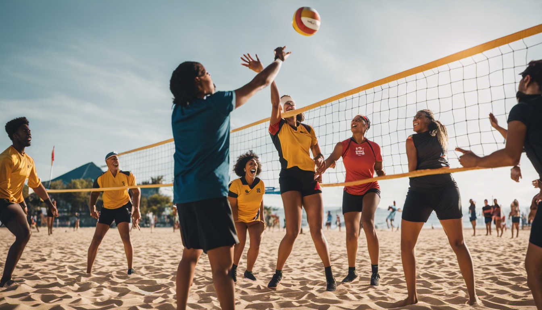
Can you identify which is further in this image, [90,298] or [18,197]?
[18,197]

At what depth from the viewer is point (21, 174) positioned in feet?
12.7

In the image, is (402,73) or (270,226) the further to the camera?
(270,226)

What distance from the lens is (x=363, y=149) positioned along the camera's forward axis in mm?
3650

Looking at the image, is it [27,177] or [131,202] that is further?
[131,202]

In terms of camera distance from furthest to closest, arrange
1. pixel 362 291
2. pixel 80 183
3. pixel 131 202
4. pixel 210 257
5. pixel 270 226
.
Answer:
pixel 80 183 → pixel 270 226 → pixel 131 202 → pixel 362 291 → pixel 210 257

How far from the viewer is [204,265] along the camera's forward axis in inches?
197

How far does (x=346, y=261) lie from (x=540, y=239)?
14.1 ft

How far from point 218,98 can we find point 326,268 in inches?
88.4

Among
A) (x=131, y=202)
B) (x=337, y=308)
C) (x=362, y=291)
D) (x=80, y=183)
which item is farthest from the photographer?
(x=80, y=183)

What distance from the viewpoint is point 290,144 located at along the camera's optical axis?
3.38 m

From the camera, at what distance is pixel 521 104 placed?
1.76m

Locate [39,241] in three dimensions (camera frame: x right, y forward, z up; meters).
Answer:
(-7.08, 9.88, -2.64)

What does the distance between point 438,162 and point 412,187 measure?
301 millimetres

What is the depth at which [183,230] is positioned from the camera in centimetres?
193

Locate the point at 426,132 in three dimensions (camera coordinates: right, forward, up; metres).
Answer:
(1.39, 2.88, 0.20)

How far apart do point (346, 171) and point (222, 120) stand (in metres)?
2.21

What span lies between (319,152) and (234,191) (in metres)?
1.22

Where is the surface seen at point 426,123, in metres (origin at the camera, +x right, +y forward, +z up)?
(1.40, 2.92, 0.29)

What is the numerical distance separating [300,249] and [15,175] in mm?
5961

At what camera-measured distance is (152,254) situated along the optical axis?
683cm

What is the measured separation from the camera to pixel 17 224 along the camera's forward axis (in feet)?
11.9

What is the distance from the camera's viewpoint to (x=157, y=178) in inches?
1710
